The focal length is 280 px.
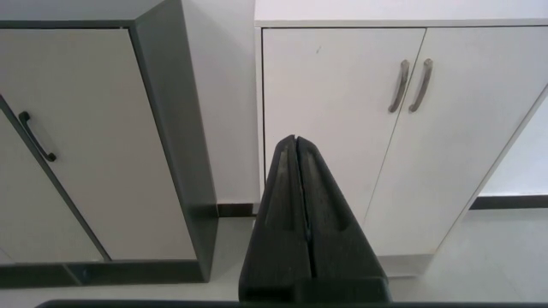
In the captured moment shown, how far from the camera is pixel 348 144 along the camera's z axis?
1.739 ft

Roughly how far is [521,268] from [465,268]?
0.593 feet

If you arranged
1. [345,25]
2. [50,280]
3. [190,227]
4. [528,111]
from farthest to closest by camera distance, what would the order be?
[50,280], [190,227], [528,111], [345,25]

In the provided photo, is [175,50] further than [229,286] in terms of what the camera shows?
No

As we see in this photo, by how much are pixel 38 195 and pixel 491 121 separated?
905 millimetres

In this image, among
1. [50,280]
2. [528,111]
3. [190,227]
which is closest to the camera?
[528,111]

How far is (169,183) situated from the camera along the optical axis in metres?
0.575

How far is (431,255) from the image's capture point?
0.802 m

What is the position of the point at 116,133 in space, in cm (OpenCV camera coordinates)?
(-27.0, -4.2, 49.5)

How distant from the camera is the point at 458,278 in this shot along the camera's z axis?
0.878 m

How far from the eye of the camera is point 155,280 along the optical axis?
848 mm

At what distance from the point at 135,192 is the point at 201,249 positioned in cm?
27.0

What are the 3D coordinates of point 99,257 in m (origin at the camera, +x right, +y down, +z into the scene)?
(-0.460, 0.268, 0.759)

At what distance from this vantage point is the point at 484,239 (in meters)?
0.972

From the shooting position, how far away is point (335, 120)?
49.3cm

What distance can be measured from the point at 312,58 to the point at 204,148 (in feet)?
1.593

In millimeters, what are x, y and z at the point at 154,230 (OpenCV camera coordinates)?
(-281, 174, 680)

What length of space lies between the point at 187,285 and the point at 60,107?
2.061ft

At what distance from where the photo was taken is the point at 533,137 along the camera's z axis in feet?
3.028

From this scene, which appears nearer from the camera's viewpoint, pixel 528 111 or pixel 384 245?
pixel 528 111

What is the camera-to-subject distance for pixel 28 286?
86.2cm

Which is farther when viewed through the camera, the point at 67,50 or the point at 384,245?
the point at 384,245

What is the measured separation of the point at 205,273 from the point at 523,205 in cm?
119.2
